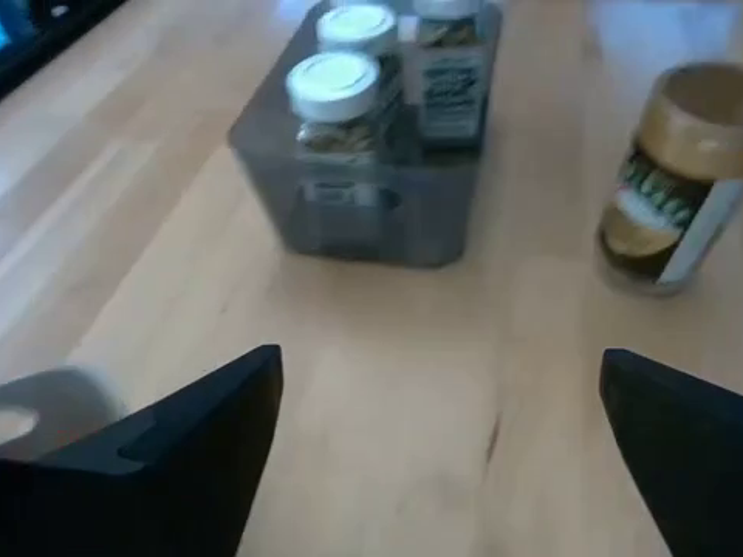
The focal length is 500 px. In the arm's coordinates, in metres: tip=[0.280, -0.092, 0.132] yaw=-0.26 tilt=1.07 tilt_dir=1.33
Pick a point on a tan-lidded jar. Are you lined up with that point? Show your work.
Tan-lidded jar: at (700, 99)
Spot straight below the gripper: (419, 543)
Gap right in the image ≈ 0.137 m
Gap up in the image ≈ 0.159 m
Image right, in the arm's axes = (cos(yaw), sin(yaw)) = (cos(-0.26), sin(-0.26)) = (0.966, -0.257)
Image up, in the arm's axes = (-sin(yaw), cos(yaw)) = (0.257, 0.966)
Move = gap right · image right + gap up · image up = 0.137 · (0.966, -0.257) + 0.159 · (0.257, 0.966) = (0.173, 0.118) m
Goal = tip + move = (0.280, -0.092) + (0.173, 0.118) = (0.453, 0.026) m
Length of the move = √(0.173² + 0.118²) = 0.209 m
Lined up (within 0.02 m)? 0.209 ≥ 0.02, so no
